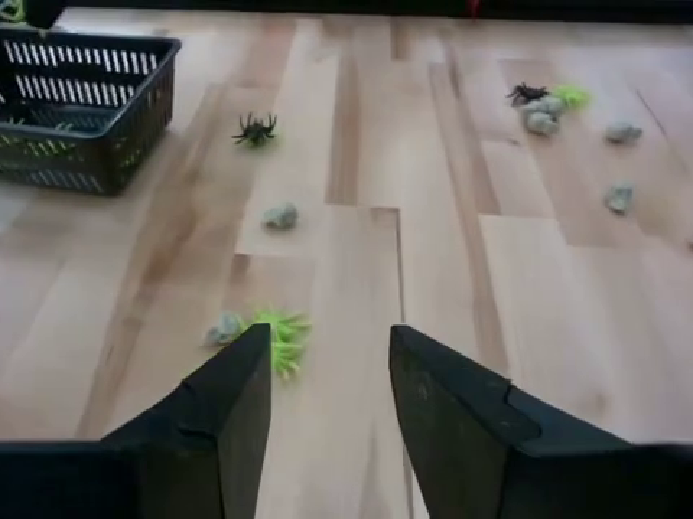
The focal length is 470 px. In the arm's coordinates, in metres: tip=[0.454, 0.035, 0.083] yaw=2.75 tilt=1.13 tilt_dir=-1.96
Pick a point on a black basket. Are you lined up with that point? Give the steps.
Black basket: at (28, 107)
Going straight down, the gripper lands at: (321, 480)
Error right in the picture ≈ -0.204 m
Error up in the picture ≈ 0.259 m
Picture right, in the arm's axes = (cos(yaw), sin(yaw)) = (cos(2.75), sin(2.75)) = (-0.924, 0.382)
Picture up, in the arm's axes = (-sin(yaw), cos(yaw)) = (-0.382, -0.924)
Move = error right * picture right + error up * picture up = -0.204 * (-0.924, 0.382) + 0.259 * (-0.382, -0.924) = (0.090, -0.317) m
Goal = tip + move = (0.454, 0.035) + (0.090, -0.317) = (0.544, -0.282) m
Distance to move = sqrt(0.090^2 + (-0.317)^2) = 0.330 m
Lined up (within 0.02 m)? 0.330 >= 0.02, so no
